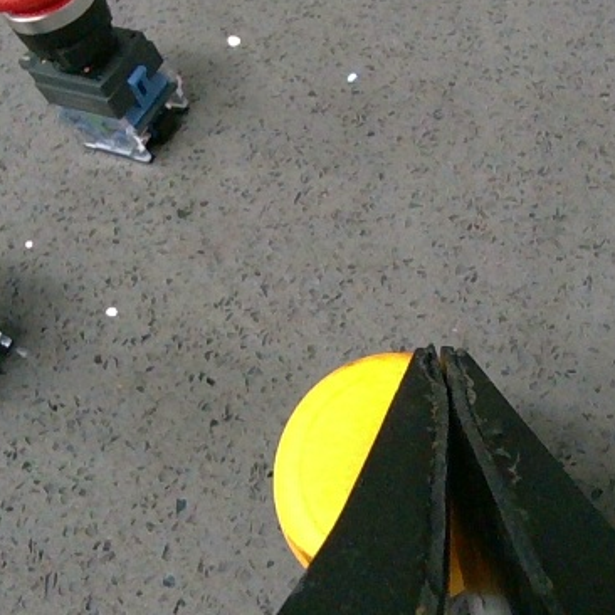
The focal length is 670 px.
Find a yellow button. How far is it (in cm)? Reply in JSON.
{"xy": [330, 434], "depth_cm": 10.6}
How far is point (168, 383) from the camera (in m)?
0.198
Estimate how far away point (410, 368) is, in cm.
9.1
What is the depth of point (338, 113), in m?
0.245
